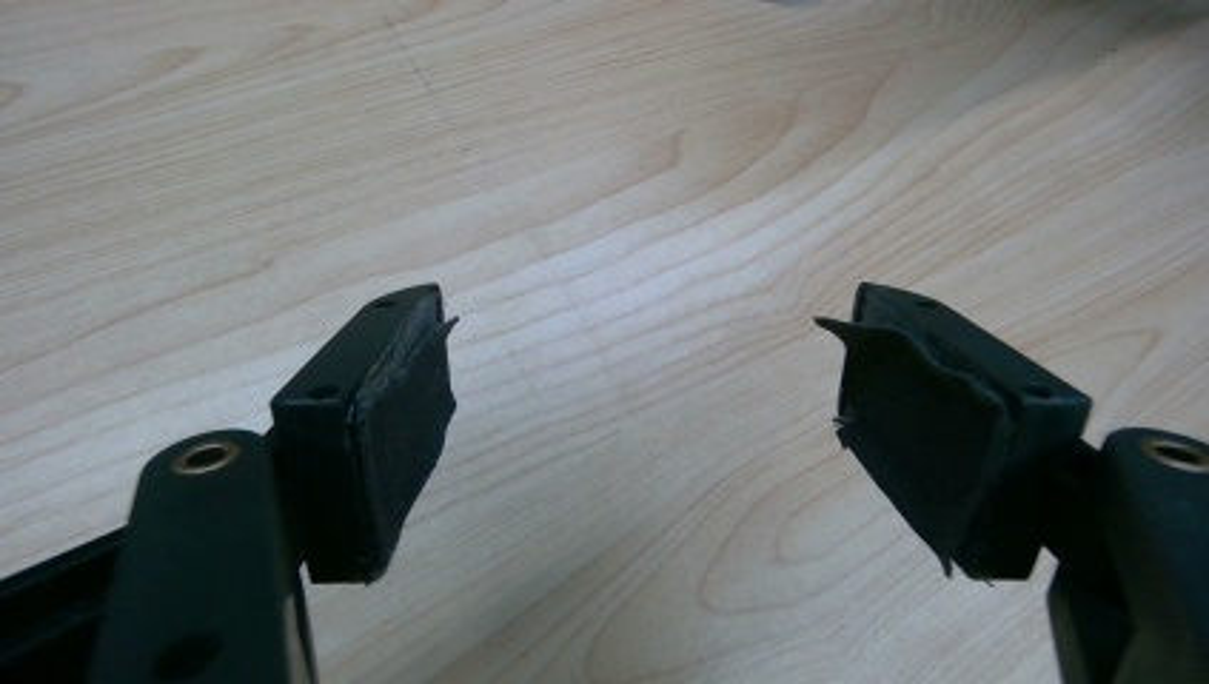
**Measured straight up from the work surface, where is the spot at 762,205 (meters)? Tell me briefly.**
Its height is 0.000 meters.

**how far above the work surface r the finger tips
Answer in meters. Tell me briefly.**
I'd estimate 0.055 meters.

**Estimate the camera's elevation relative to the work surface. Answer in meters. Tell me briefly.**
It's 0.146 meters up.

